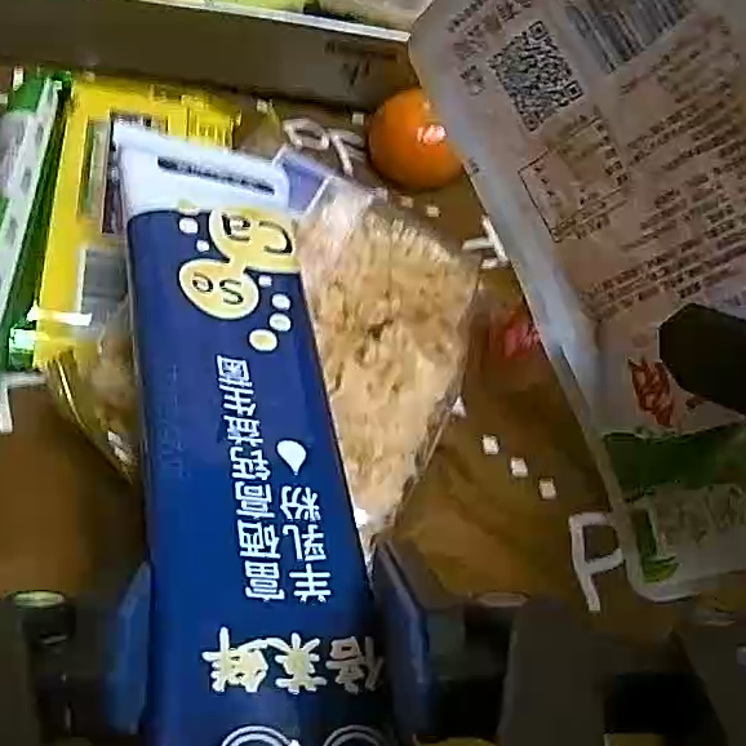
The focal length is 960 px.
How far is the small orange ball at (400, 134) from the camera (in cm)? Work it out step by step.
Real span ≈ 3.3 cm
Edges: (383, 102), (431, 191)
Span in the image = √((431 - 383)² + (191 - 102)²) = 101 px
Depth = focal length · real span / span in the image = 960 · 3.3 / 101 = 31.4 cm
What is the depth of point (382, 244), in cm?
24.2
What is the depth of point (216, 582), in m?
0.13
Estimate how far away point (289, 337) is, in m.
0.17
